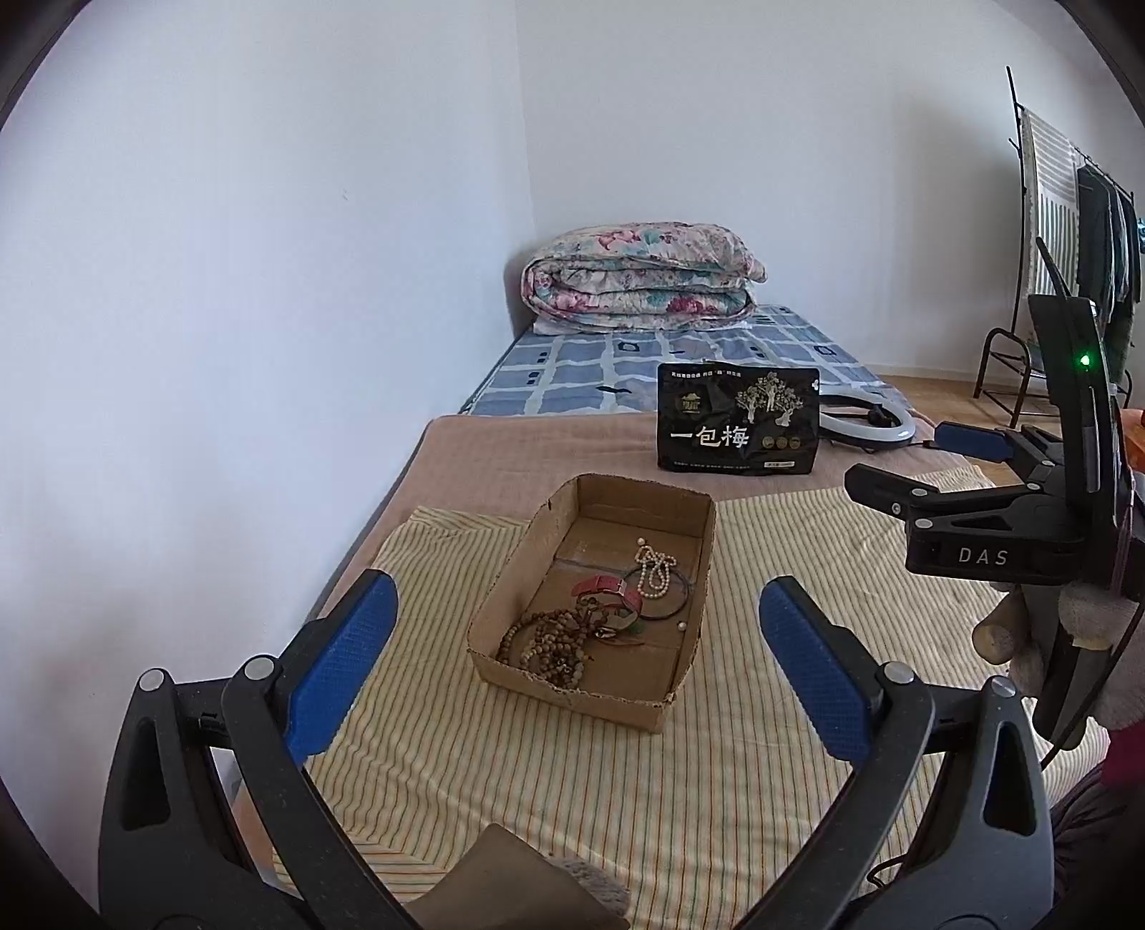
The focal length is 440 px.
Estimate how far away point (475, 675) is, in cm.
35.1
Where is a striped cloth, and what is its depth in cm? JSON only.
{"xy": [698, 812], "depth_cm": 23.0}
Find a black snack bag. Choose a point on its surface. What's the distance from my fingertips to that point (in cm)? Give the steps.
Where the fingertips would meet: pixel (573, 566), depth ≈ 13.1 cm
Black snack bag: pixel (721, 418), depth ≈ 58.4 cm
Forward = object depth - fingertip depth = 58.4 - 13.1 = 45.3 cm
Right of the fingertips ≈ 20.3 cm
Down from the fingertips ≈ -8.1 cm
Total distance = √(forward² + right² + down²) = √(45.3² + 20.3² + (-8.1)²) = 50.3 cm
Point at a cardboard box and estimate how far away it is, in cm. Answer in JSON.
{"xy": [586, 531], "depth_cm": 50.7}
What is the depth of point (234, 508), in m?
0.324
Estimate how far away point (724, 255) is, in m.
1.135
